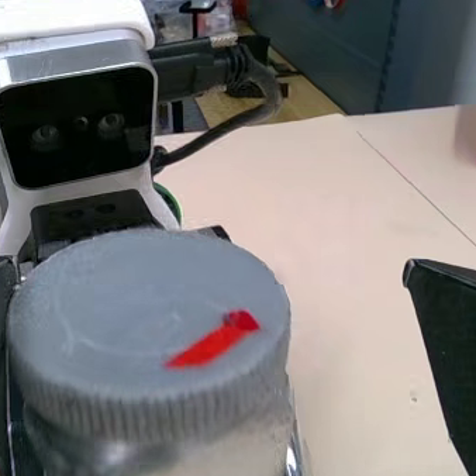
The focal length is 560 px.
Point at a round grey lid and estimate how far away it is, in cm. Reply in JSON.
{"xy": [123, 303], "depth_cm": 9.0}
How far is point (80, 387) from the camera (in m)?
0.076
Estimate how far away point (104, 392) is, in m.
0.075
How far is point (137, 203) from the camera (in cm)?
17.8
